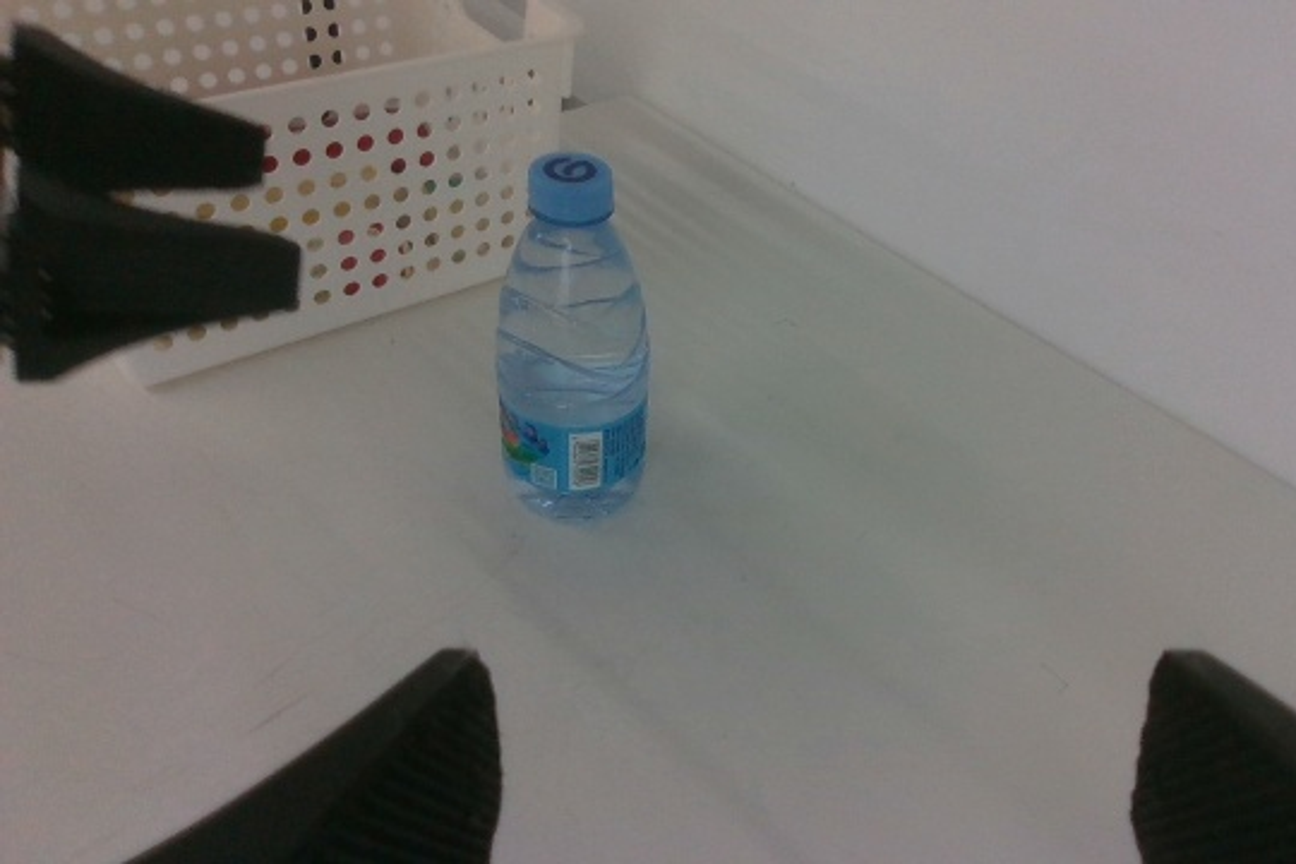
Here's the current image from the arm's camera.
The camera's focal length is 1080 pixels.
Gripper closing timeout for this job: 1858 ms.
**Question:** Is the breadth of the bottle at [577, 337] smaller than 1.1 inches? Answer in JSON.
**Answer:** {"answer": false}

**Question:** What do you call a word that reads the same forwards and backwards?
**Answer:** A palindrome

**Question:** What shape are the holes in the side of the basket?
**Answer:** The holes are round.

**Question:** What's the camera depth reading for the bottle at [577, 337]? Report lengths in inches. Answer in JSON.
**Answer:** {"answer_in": 16.9}

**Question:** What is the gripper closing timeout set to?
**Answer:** 1858 ms

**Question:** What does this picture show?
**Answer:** A small plastic water bottle stands on a pale surface near a perforated basket, with dark gripper fingers reaching in at the edges.

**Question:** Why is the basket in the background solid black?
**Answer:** It isn't black; it's whitish.

